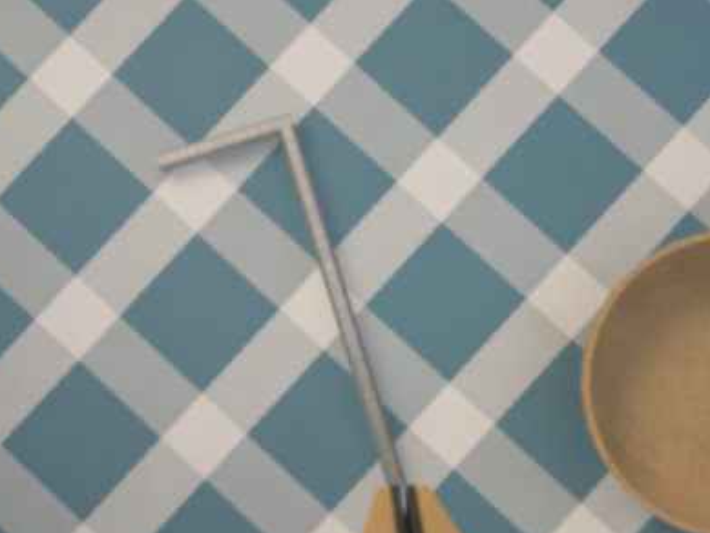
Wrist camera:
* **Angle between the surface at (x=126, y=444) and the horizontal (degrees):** 0 deg
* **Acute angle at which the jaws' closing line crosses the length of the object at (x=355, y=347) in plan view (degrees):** 73 deg
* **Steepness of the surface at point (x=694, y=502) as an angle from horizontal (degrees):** 62 deg
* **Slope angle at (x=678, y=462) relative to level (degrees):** 0 deg
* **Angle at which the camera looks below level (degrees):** 83 deg
